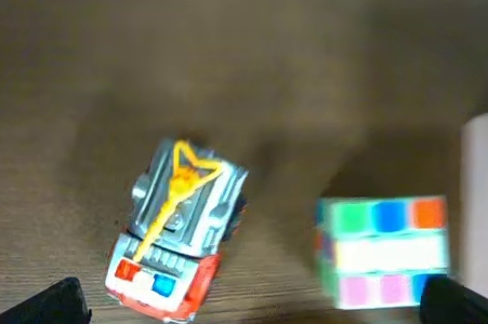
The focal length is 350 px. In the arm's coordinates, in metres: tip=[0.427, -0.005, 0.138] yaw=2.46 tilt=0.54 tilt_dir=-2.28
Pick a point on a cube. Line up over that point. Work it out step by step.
Cube: at (382, 237)
Going straight down, the gripper lands at: (252, 239)
Error right in the image ≈ 0.068 m
Error up in the image ≈ 0.008 m
Image right, in the arm's axes = (cos(yaw), sin(yaw)) = (cos(2.46), sin(2.46)) = (-0.777, 0.630)
Image up, in the arm's axes = (-sin(yaw), cos(yaw)) = (-0.630, -0.777)
Move = error right × image right + error up × image up = 0.068 × (-0.777, 0.630) + 0.008 × (-0.630, -0.777) = (-0.058, 0.037) m
Goal = tip + move = (0.427, -0.005) + (-0.058, 0.037) = (0.369, 0.032) m
Distance to move = √((-0.058)² + 0.037²) = 0.069 m
Lined up before moving (within 0.02 m)? 0.069 ≥ 0.02, so no
